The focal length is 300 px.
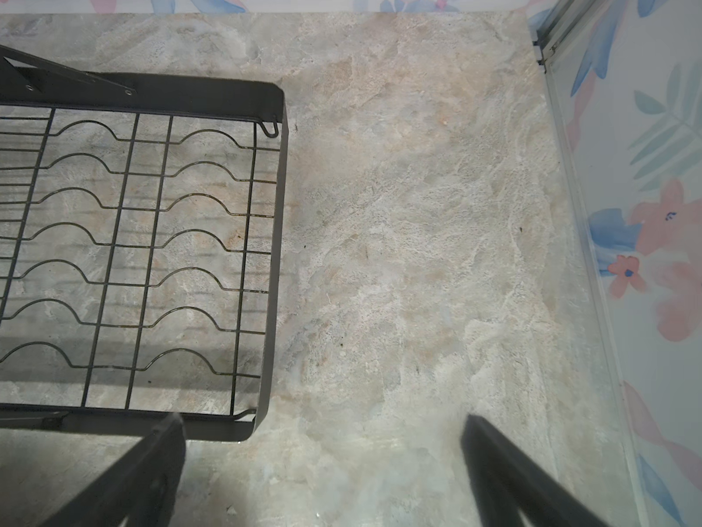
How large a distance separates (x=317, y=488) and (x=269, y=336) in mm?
137

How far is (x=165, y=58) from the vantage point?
0.339 metres

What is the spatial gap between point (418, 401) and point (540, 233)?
219mm

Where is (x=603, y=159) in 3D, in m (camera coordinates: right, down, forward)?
(0.305, -0.119, 0.387)

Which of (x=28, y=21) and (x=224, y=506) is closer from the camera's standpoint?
(x=224, y=506)

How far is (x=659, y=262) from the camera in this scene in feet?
1.090

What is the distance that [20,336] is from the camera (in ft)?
0.838

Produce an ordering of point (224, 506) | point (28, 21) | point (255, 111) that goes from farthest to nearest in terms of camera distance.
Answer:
point (28, 21) → point (255, 111) → point (224, 506)

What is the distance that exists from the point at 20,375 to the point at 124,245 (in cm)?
14.6

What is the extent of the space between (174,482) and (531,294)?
347mm

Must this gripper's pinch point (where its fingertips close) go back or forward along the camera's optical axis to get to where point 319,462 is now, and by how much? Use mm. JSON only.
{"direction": "forward", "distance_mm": 176}

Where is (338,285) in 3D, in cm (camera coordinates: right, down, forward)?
(-1.5, 2.2, 30.6)

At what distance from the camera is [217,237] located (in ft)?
0.913

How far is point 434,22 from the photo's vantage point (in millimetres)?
394

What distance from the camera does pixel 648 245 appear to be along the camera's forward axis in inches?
13.47

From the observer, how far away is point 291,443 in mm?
270

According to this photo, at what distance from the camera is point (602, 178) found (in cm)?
38.9

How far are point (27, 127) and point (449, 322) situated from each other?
1.618ft

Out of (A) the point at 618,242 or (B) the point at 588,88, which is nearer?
(A) the point at 618,242

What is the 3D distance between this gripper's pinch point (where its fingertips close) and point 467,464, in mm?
49

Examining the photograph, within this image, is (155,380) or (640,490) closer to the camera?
(155,380)

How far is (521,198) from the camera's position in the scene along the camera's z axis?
0.352 metres

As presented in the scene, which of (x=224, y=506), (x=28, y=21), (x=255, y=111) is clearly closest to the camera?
(x=224, y=506)

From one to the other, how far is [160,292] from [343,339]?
0.617ft

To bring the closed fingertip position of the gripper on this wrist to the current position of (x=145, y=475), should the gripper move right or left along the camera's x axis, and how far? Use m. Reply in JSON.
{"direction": "left", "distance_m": 0.040}

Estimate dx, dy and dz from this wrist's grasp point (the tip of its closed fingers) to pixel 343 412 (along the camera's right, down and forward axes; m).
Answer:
(0.001, 0.083, 0.188)

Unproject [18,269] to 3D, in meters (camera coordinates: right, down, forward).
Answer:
(-0.335, 0.006, 0.266)
